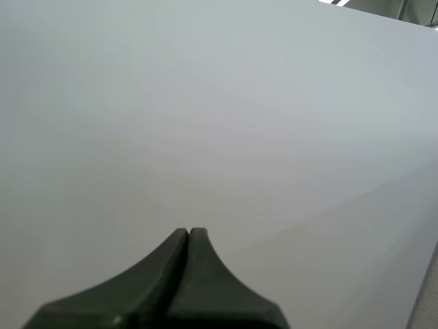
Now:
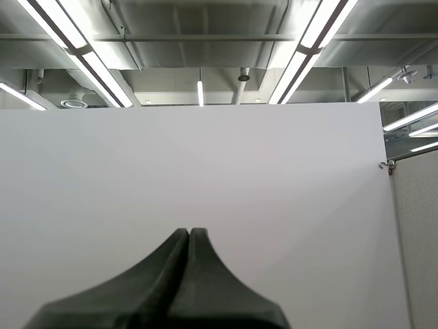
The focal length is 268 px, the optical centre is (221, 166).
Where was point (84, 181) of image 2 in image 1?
[36, 64]
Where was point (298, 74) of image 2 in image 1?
out of view
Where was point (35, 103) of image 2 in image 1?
out of view
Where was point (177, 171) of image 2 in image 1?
[177, 83]
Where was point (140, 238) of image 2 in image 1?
[110, 166]
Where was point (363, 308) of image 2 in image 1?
[362, 304]
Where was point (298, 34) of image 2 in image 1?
out of view
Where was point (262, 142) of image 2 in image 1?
[312, 70]
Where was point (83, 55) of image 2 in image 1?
out of view
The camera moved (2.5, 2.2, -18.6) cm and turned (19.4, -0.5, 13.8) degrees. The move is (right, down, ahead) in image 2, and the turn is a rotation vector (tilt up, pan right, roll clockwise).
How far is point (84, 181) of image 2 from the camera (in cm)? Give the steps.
Match in image 1: (36, 64)
Lens distortion: small
With the camera's turn undone = (36, 64) rotated by (-19.4, 0.5, -13.8) degrees = (39, 202)
Parallax in x = 39 - 84 = -45 px
Pixels from centre = 39 - 221 = -182 px
Depth = (focal length × move right - pixels from centre × move ahead) / parallax = (268 × 2.5 - (-182) × (-18.6)) / (-45) = (670 - 3385.2) / (-45) = -2715.2 / (-45) = 60.3 cm
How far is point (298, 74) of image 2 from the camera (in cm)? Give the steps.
Match in image 1: out of view, so can't triangulate
Depth ≈ 251.8 cm
